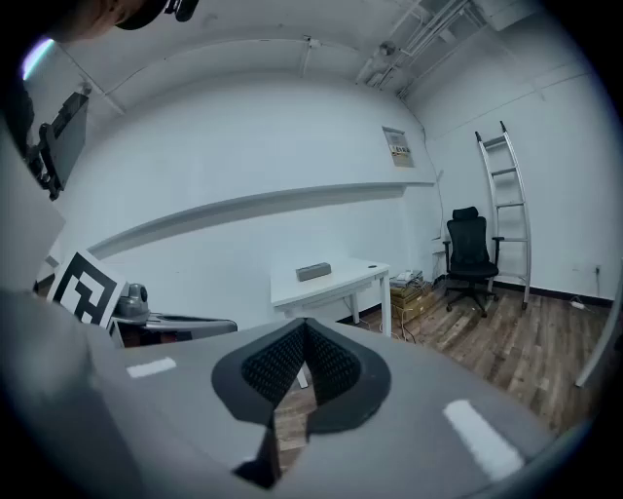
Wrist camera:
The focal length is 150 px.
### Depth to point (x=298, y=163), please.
I'd estimate 1.24 meters.

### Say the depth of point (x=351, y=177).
It's about 1.37 meters away.

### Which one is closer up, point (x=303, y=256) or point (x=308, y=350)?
Going with point (x=308, y=350).

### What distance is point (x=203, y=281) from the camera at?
I'd say 1.20 meters.

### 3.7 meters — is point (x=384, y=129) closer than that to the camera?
Yes

